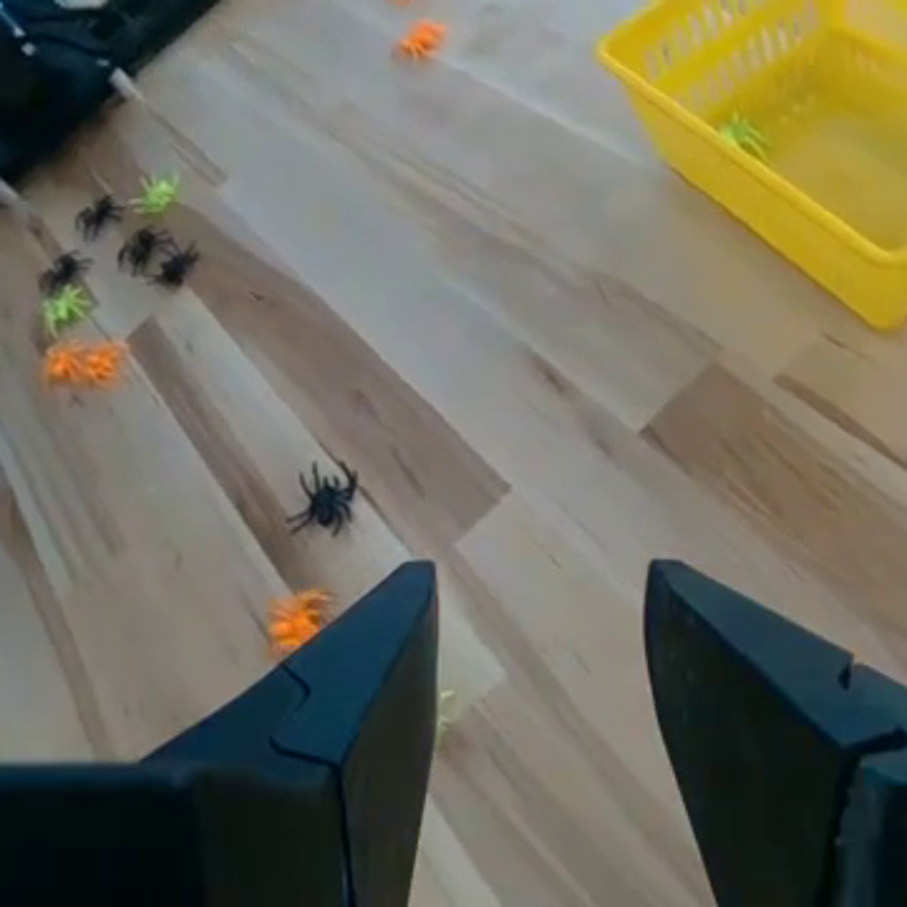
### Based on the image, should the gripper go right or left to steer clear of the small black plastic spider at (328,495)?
right

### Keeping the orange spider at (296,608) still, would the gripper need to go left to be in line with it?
yep

